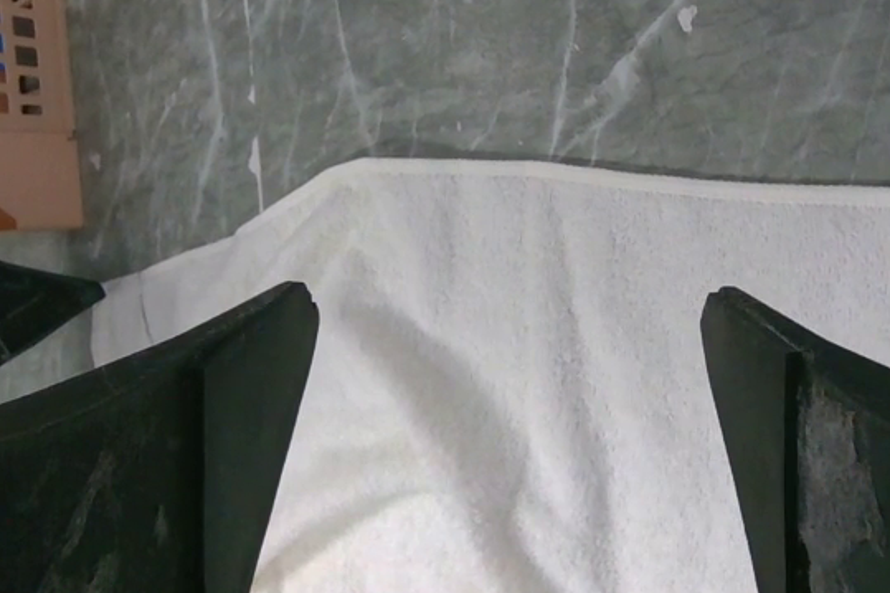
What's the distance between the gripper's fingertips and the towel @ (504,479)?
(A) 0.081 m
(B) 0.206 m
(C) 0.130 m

B

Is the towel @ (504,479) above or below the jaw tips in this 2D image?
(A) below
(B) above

A

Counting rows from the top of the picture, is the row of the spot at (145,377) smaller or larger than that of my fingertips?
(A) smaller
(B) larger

B

